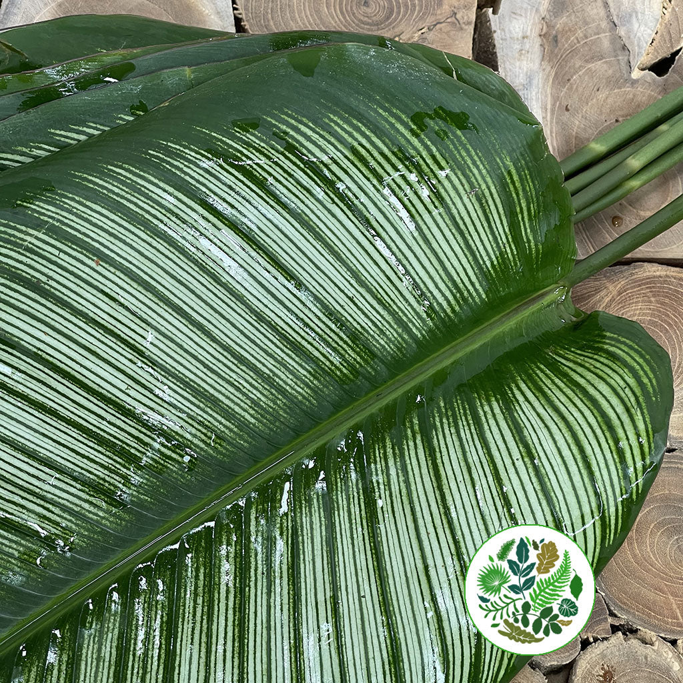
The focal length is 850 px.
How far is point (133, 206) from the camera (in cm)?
29.4
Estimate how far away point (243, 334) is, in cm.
29.9
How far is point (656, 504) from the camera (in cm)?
41.6
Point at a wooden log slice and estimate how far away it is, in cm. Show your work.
Pixel: (557, 657)
Opposite edges: (534, 667), (579, 646)
Apparent size = sqrt((579 - 534)**2 + (667 - 646)**2) = 50 px
True size ~ 2.4 cm
Depth = focal length * true size / apparent size = 850 * 2.4 / 50 = 40.8 cm
